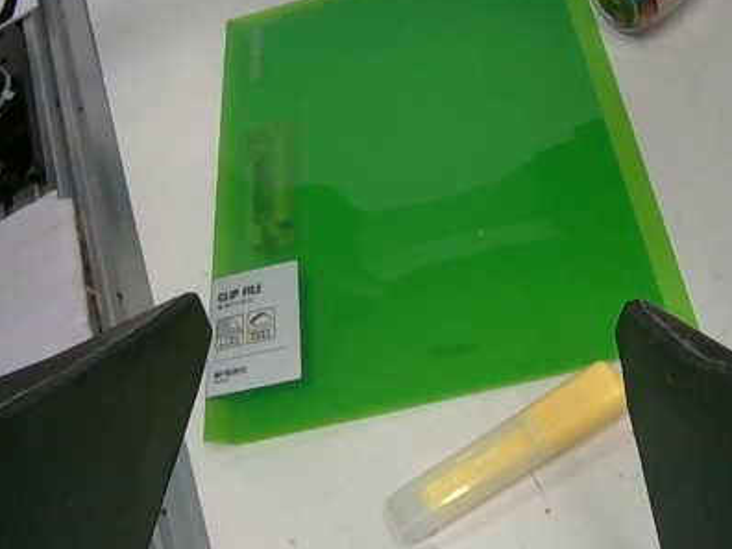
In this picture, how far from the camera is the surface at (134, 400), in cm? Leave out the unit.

12.1

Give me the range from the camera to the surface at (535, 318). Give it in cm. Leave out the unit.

35.1

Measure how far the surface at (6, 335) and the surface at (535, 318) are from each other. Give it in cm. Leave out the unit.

34.1

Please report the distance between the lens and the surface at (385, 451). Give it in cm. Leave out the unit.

35.3

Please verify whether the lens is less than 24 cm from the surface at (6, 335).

No.

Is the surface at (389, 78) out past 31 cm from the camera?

Yes.

